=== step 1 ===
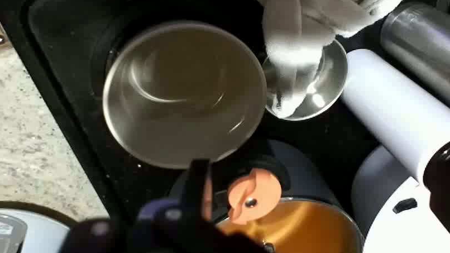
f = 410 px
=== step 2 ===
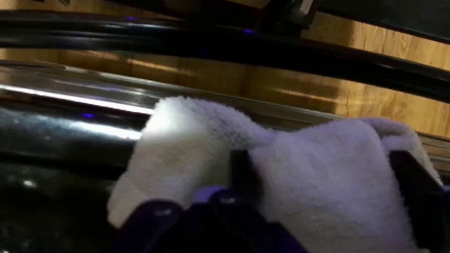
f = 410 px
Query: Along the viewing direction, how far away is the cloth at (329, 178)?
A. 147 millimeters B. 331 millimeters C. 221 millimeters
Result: A
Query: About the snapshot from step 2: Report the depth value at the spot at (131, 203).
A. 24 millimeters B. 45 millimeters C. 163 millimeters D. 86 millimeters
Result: C
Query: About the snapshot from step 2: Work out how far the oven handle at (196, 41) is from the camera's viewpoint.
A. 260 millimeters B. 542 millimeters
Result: A
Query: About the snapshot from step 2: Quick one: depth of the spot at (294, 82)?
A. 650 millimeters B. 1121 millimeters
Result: B
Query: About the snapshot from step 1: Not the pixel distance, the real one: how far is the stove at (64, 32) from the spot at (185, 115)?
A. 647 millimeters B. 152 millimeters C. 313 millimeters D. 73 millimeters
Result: B
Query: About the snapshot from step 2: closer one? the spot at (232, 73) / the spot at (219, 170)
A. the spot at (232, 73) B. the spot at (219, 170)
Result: B
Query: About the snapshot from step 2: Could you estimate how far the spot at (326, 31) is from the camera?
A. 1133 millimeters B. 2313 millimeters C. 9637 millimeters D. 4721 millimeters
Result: A
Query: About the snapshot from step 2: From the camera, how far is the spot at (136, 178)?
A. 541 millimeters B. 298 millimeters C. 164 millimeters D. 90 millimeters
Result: C
